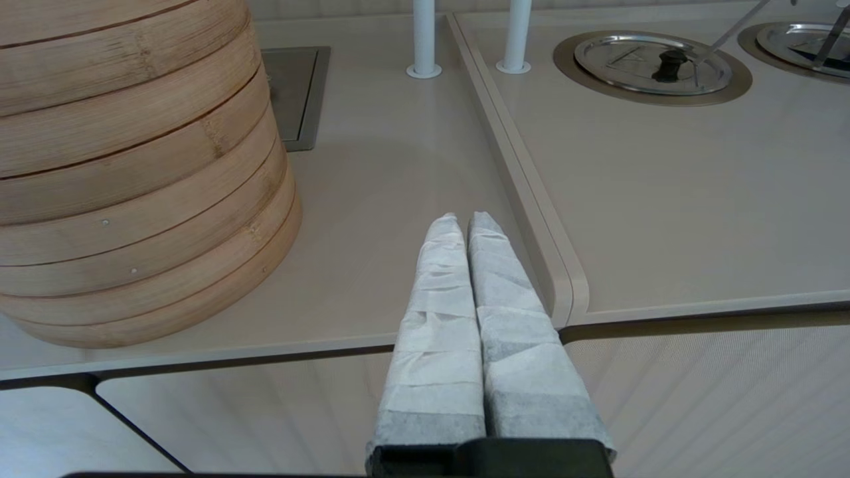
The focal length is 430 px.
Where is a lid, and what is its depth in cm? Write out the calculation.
Position in the image: (641, 62)
Endpoints: (574, 52), (731, 74)
Size in pixels = √((731 − 574)² + (74 − 52)²) = 159 px
Physical size ≈ 24.8 cm
Depth = focal length × physical size ÷ size in pixels = 430 × 24.8 ÷ 159 = 67.1 cm
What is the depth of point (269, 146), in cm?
36.1
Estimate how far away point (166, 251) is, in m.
0.308
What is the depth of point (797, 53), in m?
0.726
